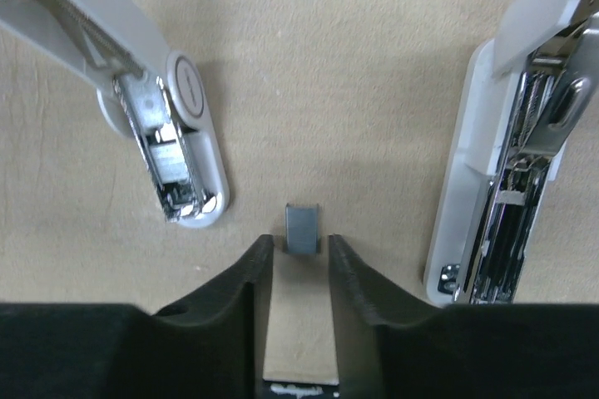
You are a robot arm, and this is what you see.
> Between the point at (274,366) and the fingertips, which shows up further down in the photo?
The point at (274,366)
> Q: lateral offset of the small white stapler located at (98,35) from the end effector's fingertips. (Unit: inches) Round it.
Left 2 in
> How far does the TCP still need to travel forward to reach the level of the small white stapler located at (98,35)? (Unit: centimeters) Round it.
1 cm
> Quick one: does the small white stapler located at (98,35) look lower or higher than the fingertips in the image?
Higher
